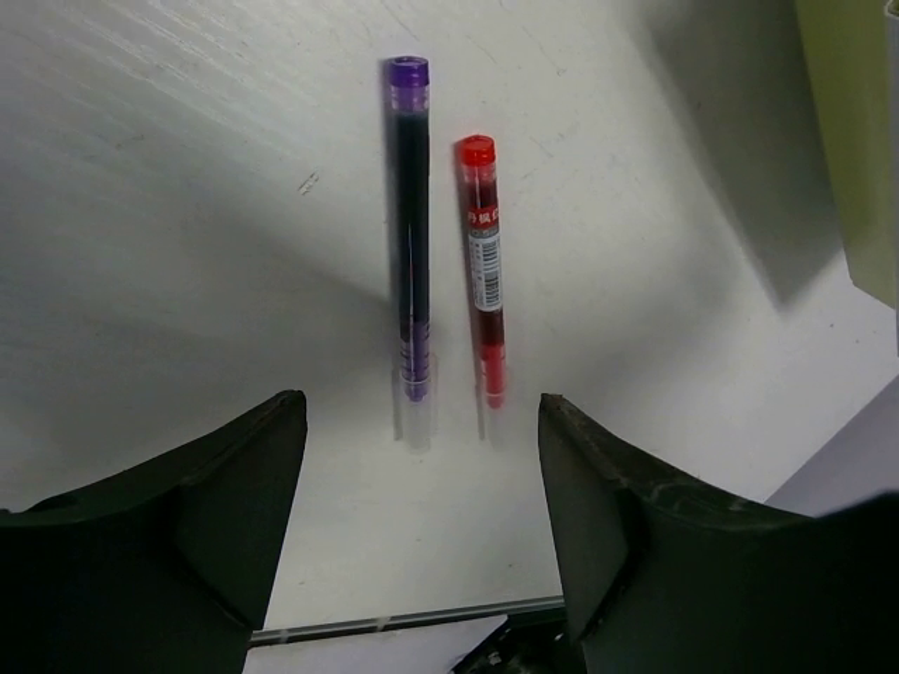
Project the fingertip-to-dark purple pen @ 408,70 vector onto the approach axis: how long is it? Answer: About 0.049 m.
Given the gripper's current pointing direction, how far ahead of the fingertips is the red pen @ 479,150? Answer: About 0.054 m.
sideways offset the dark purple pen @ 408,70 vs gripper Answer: 0.002 m to the left.
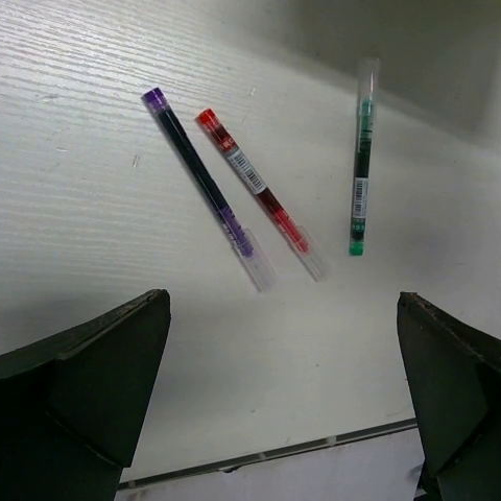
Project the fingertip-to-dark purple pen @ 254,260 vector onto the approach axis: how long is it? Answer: About 0.089 m.
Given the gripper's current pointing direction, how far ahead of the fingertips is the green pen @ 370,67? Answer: About 0.209 m.
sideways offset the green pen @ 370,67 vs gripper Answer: 0.057 m to the right.
